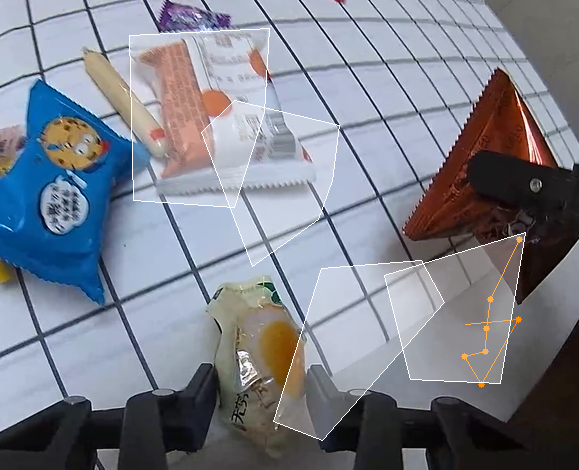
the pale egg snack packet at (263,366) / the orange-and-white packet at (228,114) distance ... 110 millimetres.
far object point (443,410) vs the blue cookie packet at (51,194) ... The blue cookie packet at (51,194).
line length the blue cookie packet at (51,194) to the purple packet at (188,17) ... 148 millimetres.
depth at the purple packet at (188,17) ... 212 millimetres.
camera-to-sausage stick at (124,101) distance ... 181 millimetres.
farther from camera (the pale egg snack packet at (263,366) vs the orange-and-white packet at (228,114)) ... The orange-and-white packet.
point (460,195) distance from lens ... 172 millimetres.
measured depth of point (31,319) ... 142 millimetres.
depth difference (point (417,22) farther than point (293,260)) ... 123 millimetres.
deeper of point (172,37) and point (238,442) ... Point (172,37).
